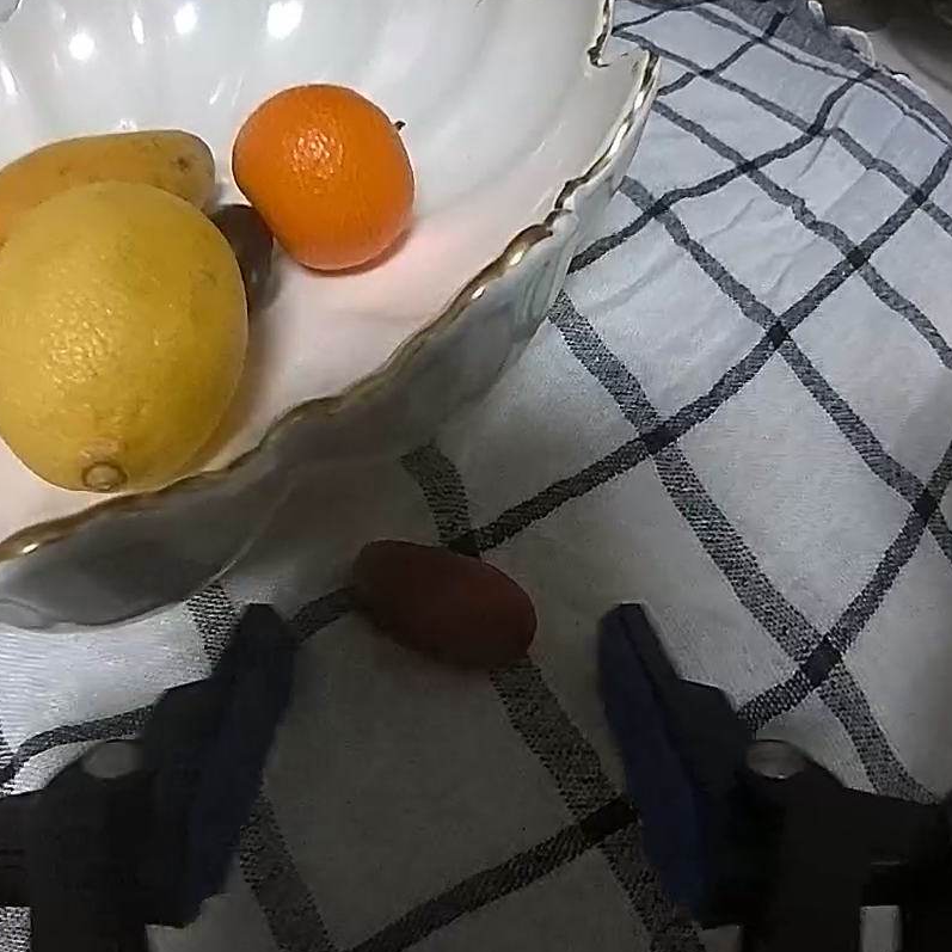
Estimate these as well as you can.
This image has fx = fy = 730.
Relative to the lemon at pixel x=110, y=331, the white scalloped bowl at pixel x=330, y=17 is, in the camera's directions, 1.4 centimetres right, 13.4 centimetres up and 12.3 centimetres forward.
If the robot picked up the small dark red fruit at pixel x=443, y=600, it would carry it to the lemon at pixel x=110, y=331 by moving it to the left in the frame.
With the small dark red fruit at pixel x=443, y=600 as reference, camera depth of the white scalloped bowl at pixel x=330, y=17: farther.
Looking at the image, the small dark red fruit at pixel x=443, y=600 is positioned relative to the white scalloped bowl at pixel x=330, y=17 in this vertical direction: down.
